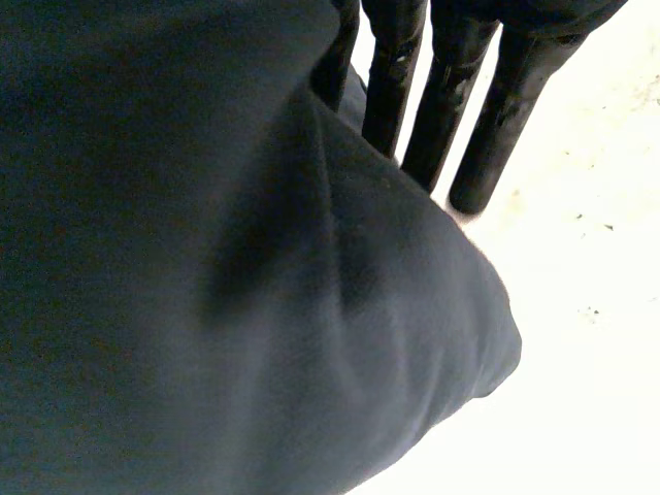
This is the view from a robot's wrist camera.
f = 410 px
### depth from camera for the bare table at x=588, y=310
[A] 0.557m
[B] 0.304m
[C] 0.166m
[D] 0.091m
A

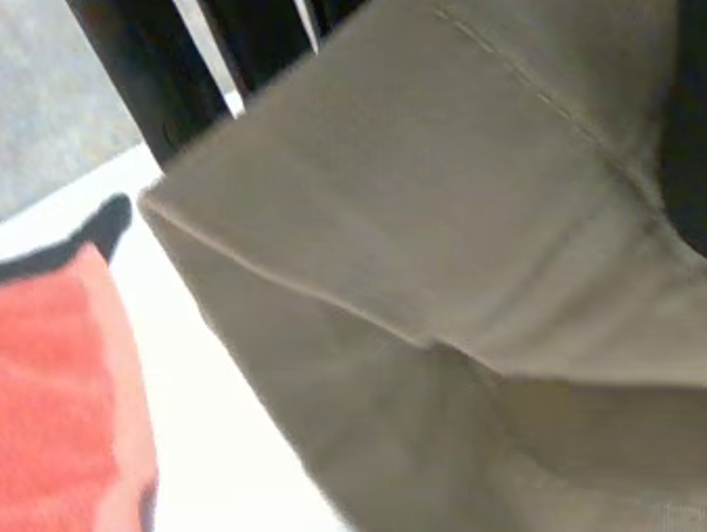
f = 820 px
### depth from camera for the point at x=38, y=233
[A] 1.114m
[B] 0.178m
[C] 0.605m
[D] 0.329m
C

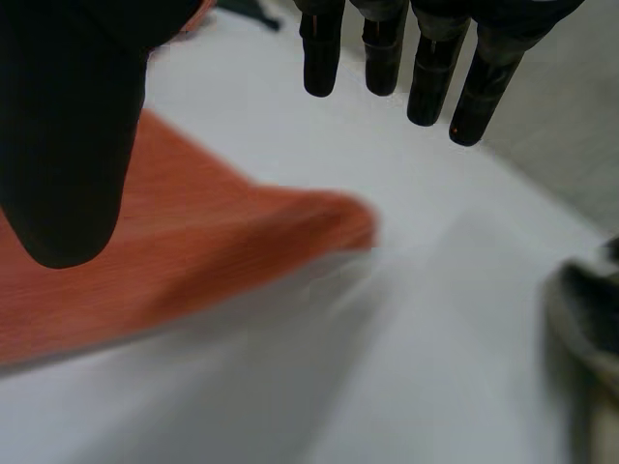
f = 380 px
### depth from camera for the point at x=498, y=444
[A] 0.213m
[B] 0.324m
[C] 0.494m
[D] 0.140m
A

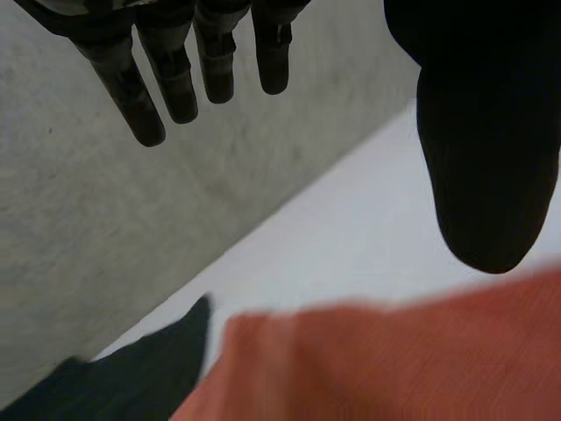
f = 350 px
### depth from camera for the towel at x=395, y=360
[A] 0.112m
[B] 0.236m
B

